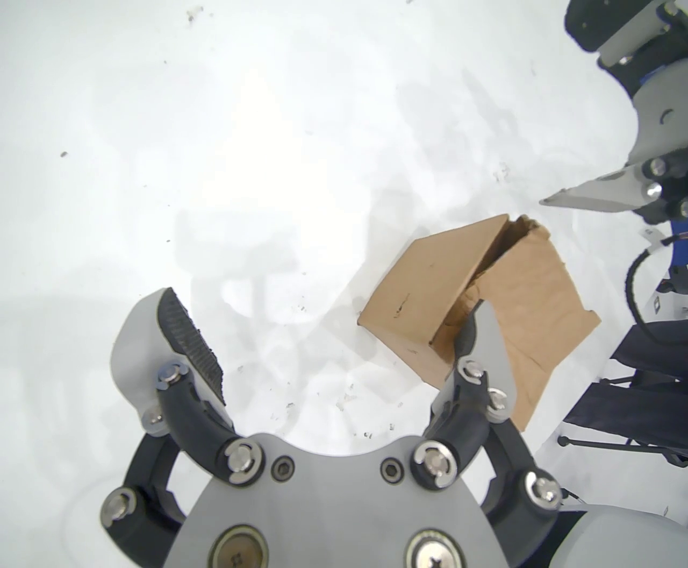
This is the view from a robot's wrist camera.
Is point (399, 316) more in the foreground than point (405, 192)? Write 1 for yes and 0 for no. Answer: 1
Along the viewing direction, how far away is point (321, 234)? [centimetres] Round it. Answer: 18cm.
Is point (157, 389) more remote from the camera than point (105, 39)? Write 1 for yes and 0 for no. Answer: 0
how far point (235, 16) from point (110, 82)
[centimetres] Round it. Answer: 9cm.
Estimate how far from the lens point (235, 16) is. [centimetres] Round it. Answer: 15cm.
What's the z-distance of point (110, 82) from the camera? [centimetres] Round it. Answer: 13cm.
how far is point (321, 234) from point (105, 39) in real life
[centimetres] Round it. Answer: 17cm.
